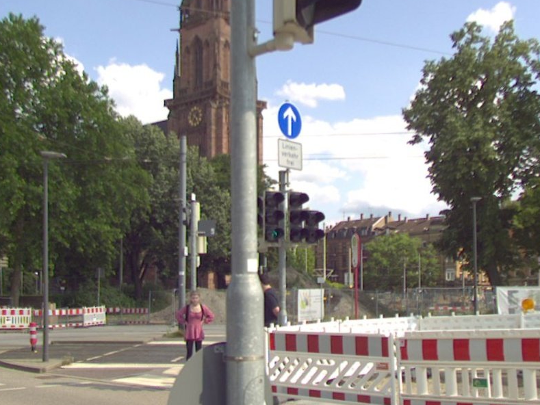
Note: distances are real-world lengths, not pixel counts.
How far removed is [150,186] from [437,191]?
2036 cm

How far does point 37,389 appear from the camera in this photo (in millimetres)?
11820

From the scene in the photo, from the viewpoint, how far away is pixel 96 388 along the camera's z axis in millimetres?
12260

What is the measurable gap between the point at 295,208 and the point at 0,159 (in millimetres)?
44623

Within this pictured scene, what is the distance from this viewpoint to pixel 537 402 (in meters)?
10.4

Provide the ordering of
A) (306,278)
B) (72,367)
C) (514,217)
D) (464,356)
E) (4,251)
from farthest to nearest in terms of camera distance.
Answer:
(306,278) → (514,217) → (4,251) → (72,367) → (464,356)

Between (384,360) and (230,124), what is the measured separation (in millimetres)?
6334

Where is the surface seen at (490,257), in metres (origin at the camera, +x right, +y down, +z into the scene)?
(14.71, 3.65, 46.56)

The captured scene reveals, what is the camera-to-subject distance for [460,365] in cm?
810

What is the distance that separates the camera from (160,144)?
56.9 m

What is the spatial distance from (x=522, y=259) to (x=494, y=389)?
46571 mm

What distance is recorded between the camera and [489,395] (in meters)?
11.3

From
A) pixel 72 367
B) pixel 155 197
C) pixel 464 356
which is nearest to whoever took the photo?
pixel 464 356

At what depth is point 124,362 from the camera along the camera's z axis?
17532 millimetres

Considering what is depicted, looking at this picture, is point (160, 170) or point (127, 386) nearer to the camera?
point (127, 386)

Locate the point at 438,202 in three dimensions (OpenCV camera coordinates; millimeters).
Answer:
(11718, 101, 48720)

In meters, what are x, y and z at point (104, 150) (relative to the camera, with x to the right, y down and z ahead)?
(-11.70, -3.52, 48.10)

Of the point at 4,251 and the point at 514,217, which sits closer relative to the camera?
the point at 4,251

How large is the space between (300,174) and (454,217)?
4360cm

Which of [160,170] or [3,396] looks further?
[160,170]

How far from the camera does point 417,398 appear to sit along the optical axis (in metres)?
11.2

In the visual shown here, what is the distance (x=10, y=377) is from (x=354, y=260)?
44.6 feet

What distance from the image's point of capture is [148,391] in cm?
1146
